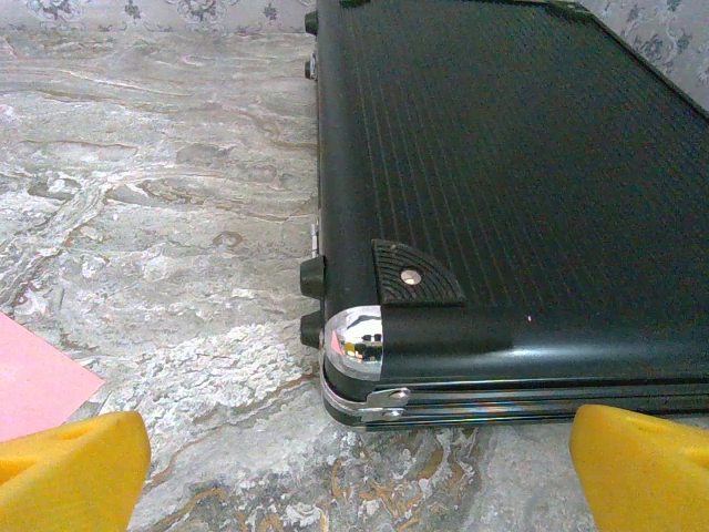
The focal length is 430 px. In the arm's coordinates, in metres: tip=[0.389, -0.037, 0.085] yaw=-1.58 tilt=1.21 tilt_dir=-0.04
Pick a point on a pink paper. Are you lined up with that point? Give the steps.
Pink paper: at (45, 385)
Spot straight below the gripper: (345, 516)
Offset right in the image ≈ -0.114 m
Offset up in the image ≈ 0.043 m
Image right, in the arm's axes = (cos(yaw), sin(yaw)) = (cos(-1.58), sin(-1.58)) = (-0.009, -1.000)
Image up, in the arm's axes = (-sin(yaw), cos(yaw)) = (1.000, -0.009)
Move = offset right × image right + offset up × image up = -0.114 × (-0.009, -1.000) + 0.043 × (1.000, -0.009) = (0.044, 0.114) m
Target = tip + move = (0.389, -0.037) + (0.044, 0.114) = (0.433, 0.077) m
Length of the move = √(0.044² + 0.114²) = 0.122 m
Lined up (within 0.02 m)? 0.122 ≥ 0.02, so no
